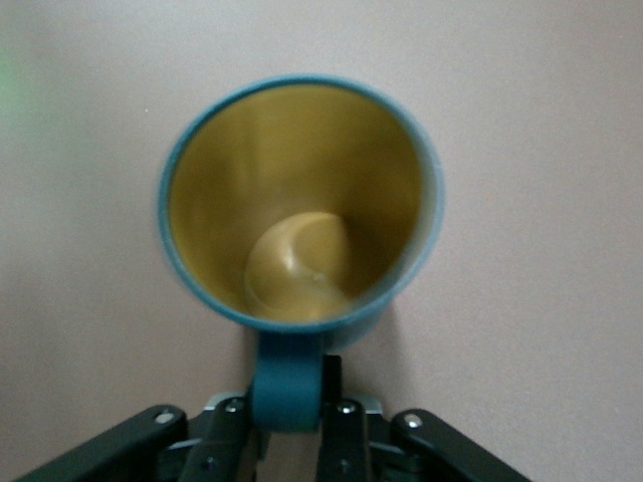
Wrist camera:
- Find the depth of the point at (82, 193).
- 244 millimetres.
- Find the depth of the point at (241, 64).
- 273 millimetres.
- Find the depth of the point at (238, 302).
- 175 millimetres.
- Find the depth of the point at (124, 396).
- 192 millimetres.
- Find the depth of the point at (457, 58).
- 253 millimetres.
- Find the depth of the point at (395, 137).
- 125 millimetres.
